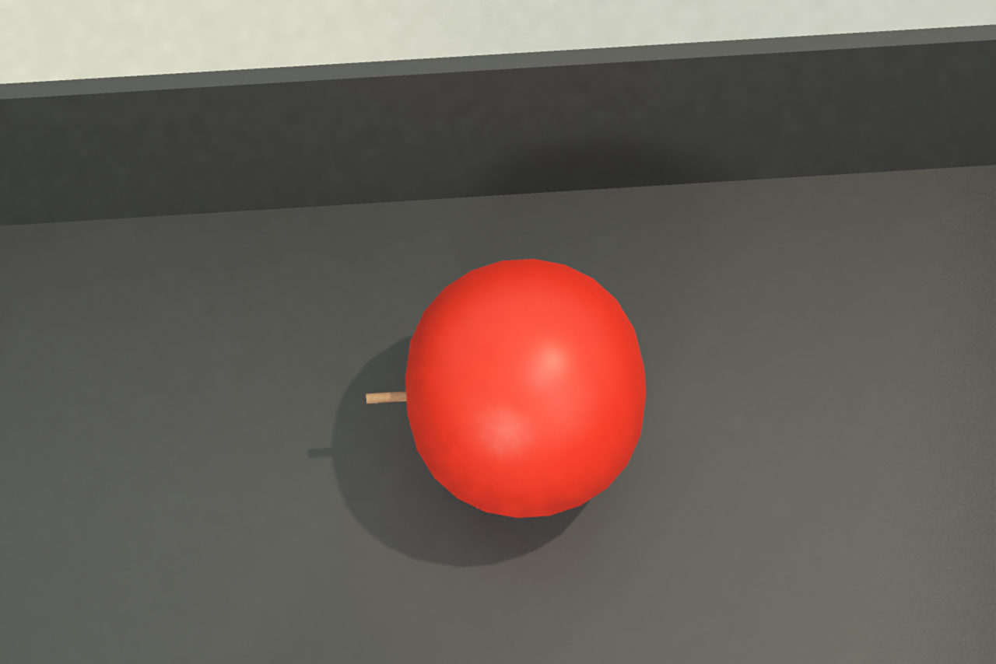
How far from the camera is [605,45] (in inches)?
76.64

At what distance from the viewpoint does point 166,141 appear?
834 mm

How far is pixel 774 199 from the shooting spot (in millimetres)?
877

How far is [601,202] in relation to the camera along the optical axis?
2.875 feet

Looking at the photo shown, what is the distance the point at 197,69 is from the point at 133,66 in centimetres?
3.9

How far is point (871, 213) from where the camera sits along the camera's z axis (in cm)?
87.5

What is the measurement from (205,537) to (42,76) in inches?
44.72

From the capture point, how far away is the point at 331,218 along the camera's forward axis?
2.867 feet

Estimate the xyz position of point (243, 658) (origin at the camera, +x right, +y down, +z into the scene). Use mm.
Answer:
(-65, 84, 823)

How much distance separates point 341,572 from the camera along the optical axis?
83.3cm

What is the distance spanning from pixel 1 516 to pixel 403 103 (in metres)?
0.150

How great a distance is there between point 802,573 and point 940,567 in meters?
0.036

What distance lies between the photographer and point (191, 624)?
32.56 inches

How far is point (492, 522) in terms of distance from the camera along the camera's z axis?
0.839 metres

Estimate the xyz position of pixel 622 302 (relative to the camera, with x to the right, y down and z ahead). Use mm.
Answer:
(33, -8, 864)

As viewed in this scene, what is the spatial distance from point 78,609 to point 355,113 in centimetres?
14.6

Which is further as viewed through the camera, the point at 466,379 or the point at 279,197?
the point at 279,197

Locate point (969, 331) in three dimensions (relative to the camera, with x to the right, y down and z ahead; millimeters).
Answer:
(126, 0, 861)

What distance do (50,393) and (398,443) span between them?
9.3 cm
